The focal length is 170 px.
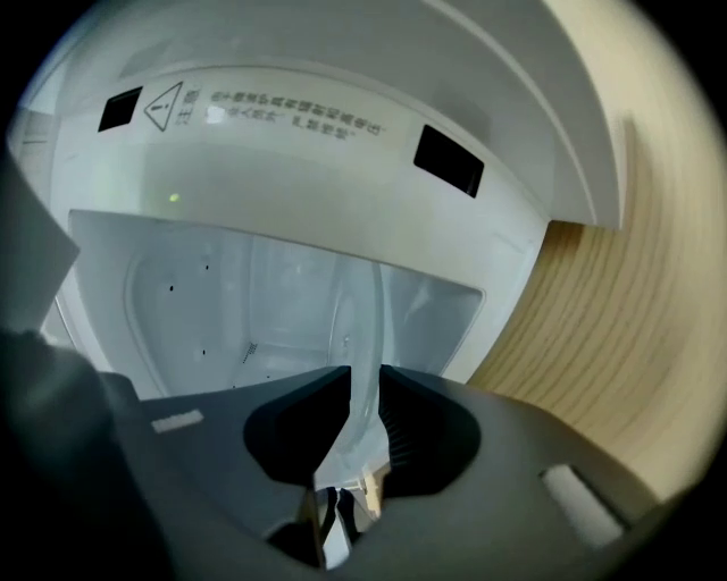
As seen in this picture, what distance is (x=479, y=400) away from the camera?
0.188 feet

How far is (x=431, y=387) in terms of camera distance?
0.072 meters

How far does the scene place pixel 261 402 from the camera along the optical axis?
0.053 metres

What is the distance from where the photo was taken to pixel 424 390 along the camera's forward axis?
0.069 metres

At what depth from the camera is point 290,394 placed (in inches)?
2.46

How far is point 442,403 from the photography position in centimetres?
5.8
